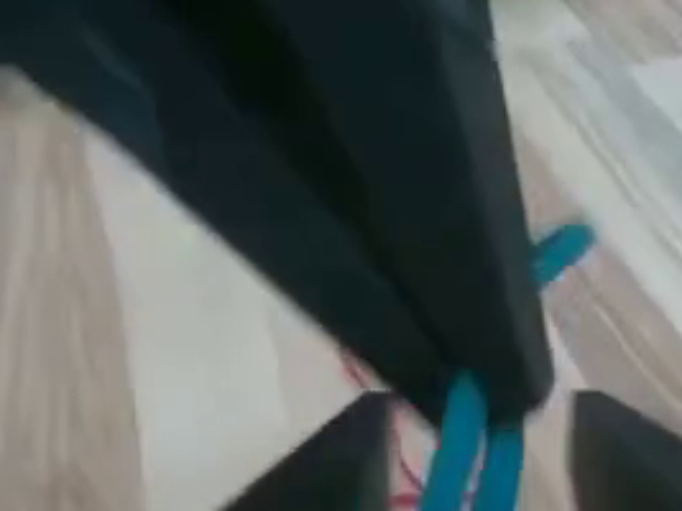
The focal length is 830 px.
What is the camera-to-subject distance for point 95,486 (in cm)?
23.6

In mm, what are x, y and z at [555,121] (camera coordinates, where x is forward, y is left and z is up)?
(337, -89, 55)

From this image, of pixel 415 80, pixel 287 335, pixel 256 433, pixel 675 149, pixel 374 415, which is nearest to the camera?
pixel 415 80

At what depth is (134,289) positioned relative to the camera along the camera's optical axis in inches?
11.45

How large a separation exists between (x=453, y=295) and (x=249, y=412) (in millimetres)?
185

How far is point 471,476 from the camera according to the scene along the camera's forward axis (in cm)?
7.5

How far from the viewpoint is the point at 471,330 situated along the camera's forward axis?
73mm

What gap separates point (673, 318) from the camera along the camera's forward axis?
25.6 cm

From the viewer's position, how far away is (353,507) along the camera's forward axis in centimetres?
7.3

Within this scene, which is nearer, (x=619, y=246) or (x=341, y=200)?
(x=341, y=200)

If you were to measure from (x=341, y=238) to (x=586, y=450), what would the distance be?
4.4 cm

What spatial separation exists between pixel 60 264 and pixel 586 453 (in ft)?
0.805

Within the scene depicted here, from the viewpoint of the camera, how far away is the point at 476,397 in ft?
0.244

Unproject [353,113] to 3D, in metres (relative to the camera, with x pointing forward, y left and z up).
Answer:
(0.070, -0.001, 0.012)

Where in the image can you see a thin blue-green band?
[458, 507]

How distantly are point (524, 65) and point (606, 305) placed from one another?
5.74 inches

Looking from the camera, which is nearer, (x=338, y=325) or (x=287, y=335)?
(x=338, y=325)

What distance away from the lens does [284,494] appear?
0.246 ft
